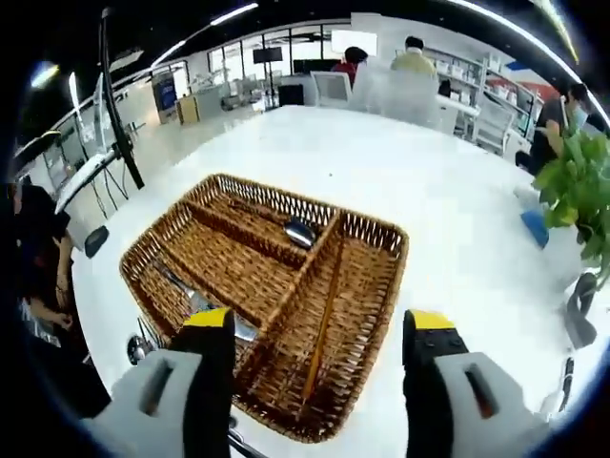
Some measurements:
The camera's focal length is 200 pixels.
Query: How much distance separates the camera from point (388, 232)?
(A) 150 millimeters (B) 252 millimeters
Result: (B)
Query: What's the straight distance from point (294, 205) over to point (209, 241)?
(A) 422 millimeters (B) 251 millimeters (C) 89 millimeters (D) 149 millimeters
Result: (D)
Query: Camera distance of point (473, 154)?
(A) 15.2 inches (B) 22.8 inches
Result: (B)
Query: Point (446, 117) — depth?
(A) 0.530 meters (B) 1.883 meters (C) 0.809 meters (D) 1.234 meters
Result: (B)
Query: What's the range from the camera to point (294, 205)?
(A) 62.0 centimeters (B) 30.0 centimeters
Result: (B)
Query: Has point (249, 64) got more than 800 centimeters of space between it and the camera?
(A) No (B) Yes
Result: (A)
